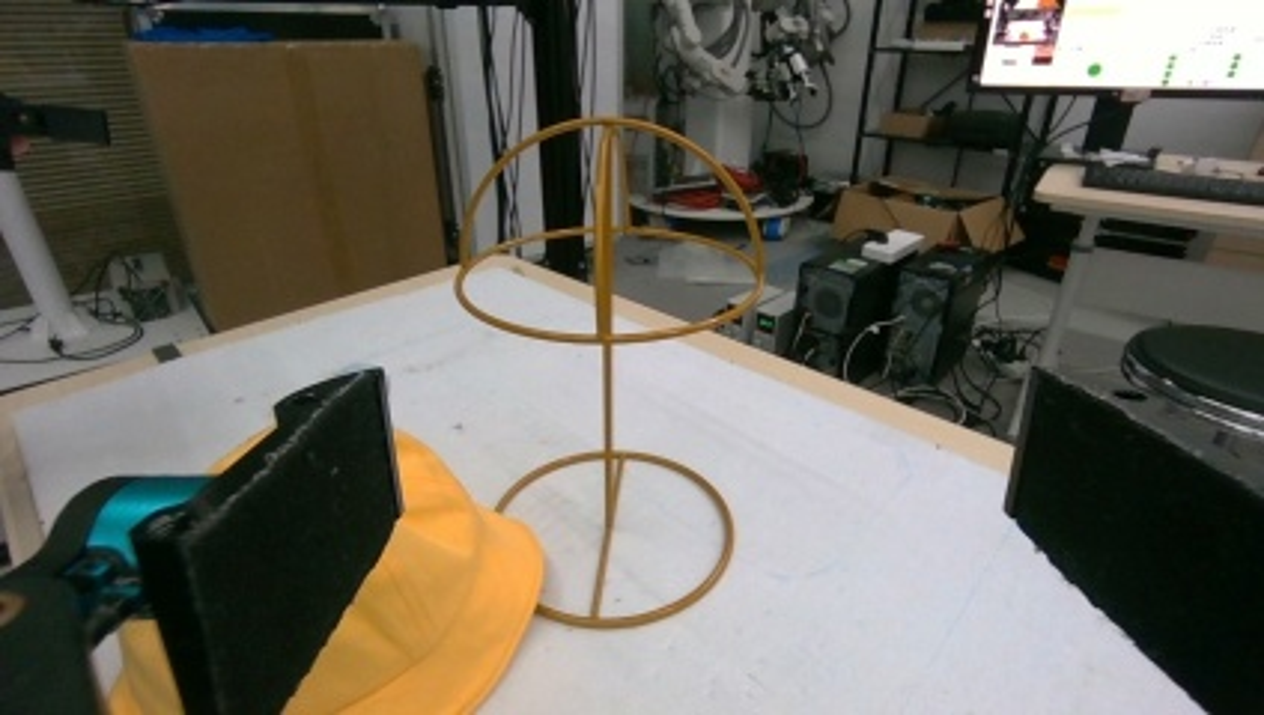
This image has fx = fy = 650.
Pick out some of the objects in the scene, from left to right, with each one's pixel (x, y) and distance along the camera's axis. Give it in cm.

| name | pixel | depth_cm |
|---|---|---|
| cardboard box | [299, 174] | 191.6 |
| yellow hat | [439, 618] | 30.9 |
| black computer tower | [845, 302] | 174.7 |
| cardboard box | [901, 123] | 321.6 |
| black computer tower | [937, 296] | 178.0 |
| cardboard box | [940, 215] | 255.7 |
| cardboard box | [967, 34] | 310.8 |
| computer monitor | [1122, 55] | 140.4 |
| black keyboard | [1128, 180] | 130.5 |
| black round stool | [1214, 373] | 94.2 |

